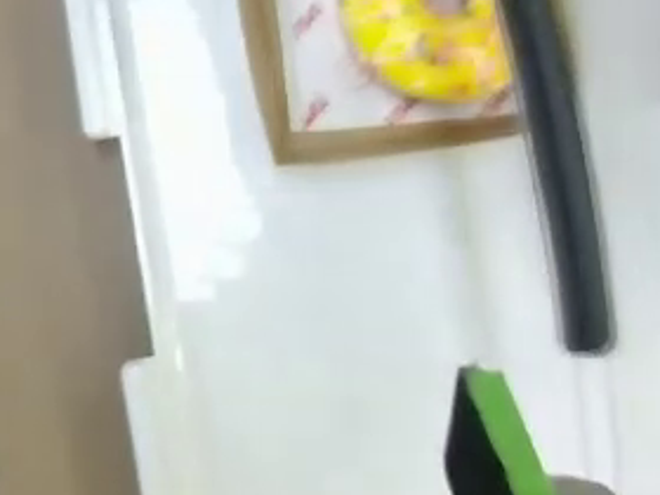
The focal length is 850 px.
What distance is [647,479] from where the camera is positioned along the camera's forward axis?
400mm

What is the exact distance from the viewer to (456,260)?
0.392 metres

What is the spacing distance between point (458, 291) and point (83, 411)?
0.181 m

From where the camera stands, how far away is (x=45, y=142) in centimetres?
38.0

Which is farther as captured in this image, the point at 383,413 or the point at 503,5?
the point at 383,413

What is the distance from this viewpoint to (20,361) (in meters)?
0.379

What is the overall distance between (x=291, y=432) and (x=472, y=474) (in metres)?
0.263

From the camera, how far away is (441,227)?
0.391 m

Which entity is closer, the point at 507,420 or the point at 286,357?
the point at 507,420

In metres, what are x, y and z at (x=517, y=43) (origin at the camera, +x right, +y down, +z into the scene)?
(0.046, -0.048, 0.200)

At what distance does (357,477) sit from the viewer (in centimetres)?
38.6

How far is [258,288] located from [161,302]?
1.73 inches

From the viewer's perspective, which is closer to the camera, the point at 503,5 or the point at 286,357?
the point at 503,5

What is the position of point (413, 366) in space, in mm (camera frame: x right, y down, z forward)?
(39, 54, 389)

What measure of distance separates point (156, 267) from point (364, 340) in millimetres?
99

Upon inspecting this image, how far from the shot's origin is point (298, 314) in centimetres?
38.4

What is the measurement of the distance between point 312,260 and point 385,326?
45mm

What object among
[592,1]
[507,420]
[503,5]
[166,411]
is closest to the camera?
[507,420]

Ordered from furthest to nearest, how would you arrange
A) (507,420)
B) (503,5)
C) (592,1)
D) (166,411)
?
(592,1) > (166,411) > (503,5) > (507,420)

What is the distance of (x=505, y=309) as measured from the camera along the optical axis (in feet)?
1.292

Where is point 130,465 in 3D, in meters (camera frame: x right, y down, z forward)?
(-0.090, 0.103, 0.384)

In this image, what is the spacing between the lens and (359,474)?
0.386 m

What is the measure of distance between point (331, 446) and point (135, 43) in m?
0.205
